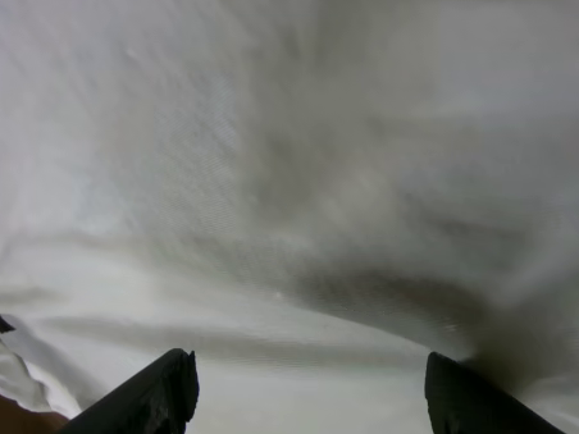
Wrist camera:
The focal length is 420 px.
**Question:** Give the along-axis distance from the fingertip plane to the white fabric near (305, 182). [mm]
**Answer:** 9

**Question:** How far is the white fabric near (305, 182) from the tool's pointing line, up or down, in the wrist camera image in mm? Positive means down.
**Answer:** -42

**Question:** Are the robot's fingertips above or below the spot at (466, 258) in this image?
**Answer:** below

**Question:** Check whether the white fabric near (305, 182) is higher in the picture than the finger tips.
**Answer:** yes

